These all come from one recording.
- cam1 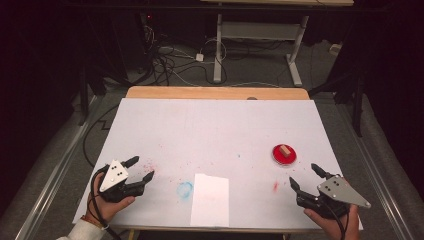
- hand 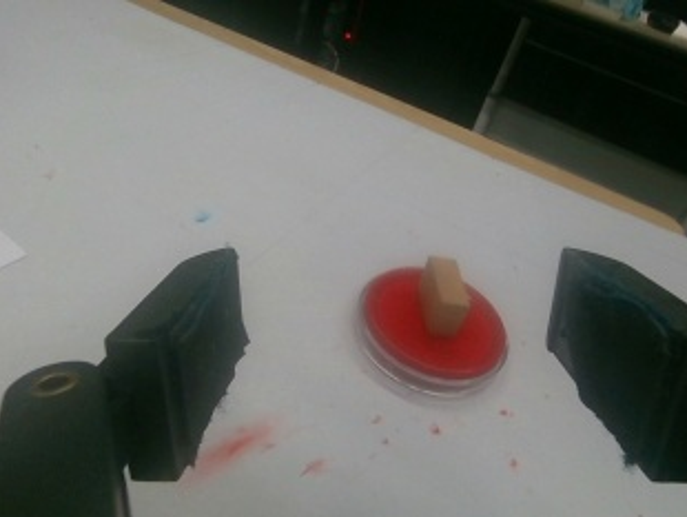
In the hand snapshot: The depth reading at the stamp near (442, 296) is 227 mm.
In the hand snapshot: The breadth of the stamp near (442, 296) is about 24 mm.
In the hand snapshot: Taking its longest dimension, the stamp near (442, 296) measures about 39 mm.
